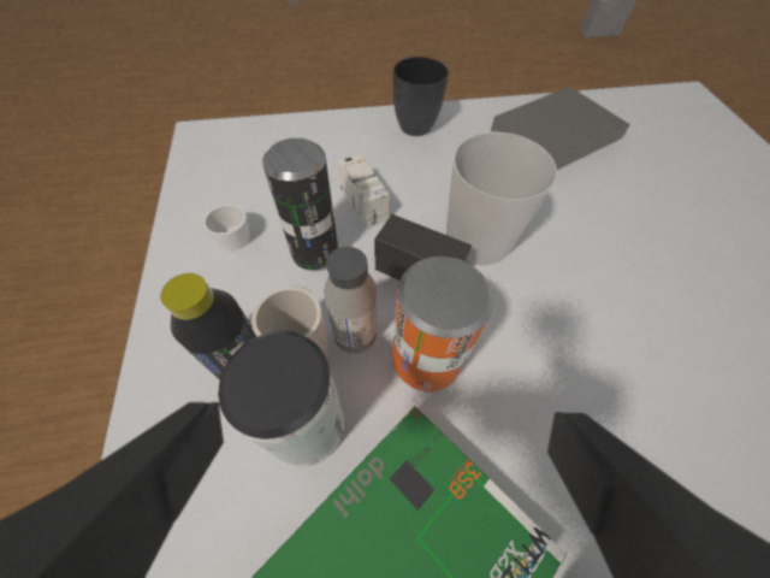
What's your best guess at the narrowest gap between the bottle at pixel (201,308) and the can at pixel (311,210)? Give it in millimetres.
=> 88 mm
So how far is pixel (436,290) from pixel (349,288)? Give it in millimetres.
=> 63 mm
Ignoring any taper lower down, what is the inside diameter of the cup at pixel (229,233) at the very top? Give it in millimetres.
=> 40 mm
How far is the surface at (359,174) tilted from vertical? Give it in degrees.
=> 90°
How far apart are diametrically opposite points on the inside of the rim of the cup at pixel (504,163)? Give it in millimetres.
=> 93 mm
